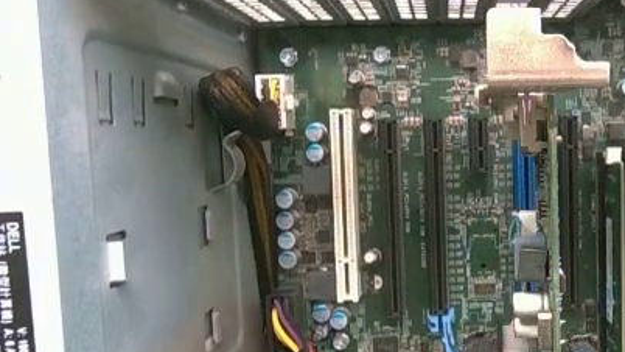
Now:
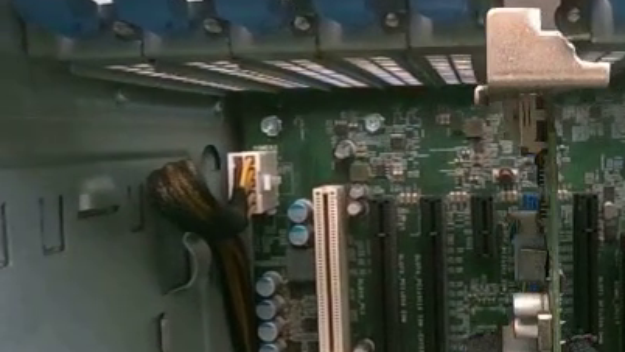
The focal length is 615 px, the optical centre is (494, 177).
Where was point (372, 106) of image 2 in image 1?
[379, 40]
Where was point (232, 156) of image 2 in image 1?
[259, 78]
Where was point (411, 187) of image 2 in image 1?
[414, 112]
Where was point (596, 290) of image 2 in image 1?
[576, 199]
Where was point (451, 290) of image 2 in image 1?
[450, 203]
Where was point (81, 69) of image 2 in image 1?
out of view
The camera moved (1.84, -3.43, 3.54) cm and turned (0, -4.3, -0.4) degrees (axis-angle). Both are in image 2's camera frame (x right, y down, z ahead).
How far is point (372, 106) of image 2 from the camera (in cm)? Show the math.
Same point in image 1: (379, 40)
Lens distortion: small
Without the rotation = (379, 40) rotated by (0, 4.3, 0.4) degrees = (427, 41)
Shift in y = 41 - 106 = -65 px
Pixels from centre = 41 - 177 = -136 px
Depth = (focal length * move down - pixels from centre * move ahead) / shift = (615 * (-3.43) - (-136) * 3.54) / (-65) = (-2109.45 - (-481.44)) / (-65) = -1628.01 / (-65) = 25.0 cm
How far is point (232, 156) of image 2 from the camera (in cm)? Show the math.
Same point in image 1: (259, 78)
Lens distortion: small
Without the rotation = (259, 78) rotated by (0, 4.3, 0.4) degrees = (311, 79)
Shift in x = 311 - 232 = 79 px
Pixels from centre = 311 - 494 = -183 px
Depth = (focal length * move right - pixels from centre * move ahead) / shift = (615 * 1.84 - (-183) * 3.54) / 79 = (1131.6 - (-647.82)) / 79 = 1779.42 / 79 = 22.5 cm
